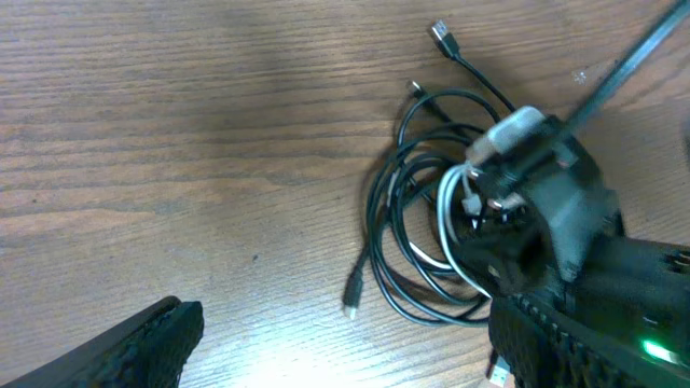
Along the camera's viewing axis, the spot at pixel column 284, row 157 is 262 millimetres out.
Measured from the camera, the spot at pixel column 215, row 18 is 267 millimetres away.
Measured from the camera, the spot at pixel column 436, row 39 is 308 millimetres away.
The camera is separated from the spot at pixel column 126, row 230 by 230 millimetres.
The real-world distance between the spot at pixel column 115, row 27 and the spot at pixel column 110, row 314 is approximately 199 millimetres.
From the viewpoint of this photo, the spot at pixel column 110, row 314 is 220 millimetres away.
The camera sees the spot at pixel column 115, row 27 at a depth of 250 millimetres.
